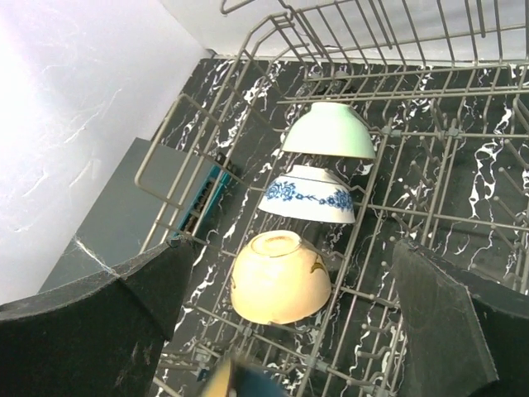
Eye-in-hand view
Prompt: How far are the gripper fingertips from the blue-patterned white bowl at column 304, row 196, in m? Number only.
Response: 0.237

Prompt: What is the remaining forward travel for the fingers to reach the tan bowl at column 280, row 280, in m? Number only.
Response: 0.090

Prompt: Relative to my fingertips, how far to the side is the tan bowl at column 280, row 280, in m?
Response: left by 0.020

